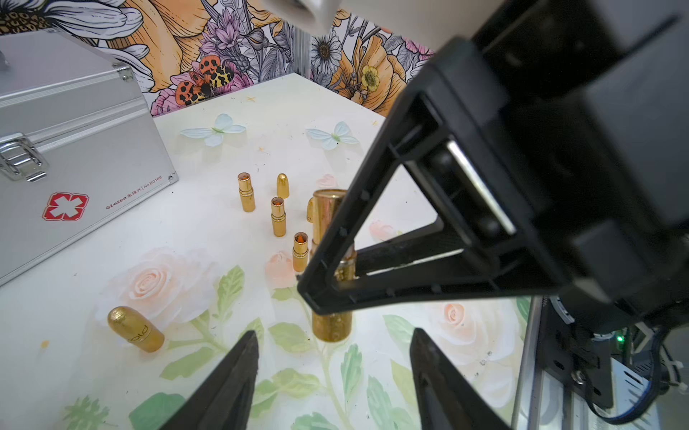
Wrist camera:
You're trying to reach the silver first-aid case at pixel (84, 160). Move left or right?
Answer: left
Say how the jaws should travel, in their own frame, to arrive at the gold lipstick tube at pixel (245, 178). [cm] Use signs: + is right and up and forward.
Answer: (-12.9, -3.1, 25.8)
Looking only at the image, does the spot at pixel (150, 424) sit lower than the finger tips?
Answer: yes
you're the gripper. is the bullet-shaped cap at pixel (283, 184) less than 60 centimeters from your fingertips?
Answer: yes
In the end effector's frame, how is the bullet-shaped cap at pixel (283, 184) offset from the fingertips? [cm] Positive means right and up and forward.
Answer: (-8.5, -5.4, 29.5)
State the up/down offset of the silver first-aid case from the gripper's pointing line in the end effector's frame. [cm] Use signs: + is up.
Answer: 0.8
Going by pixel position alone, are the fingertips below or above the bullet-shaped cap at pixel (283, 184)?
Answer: below
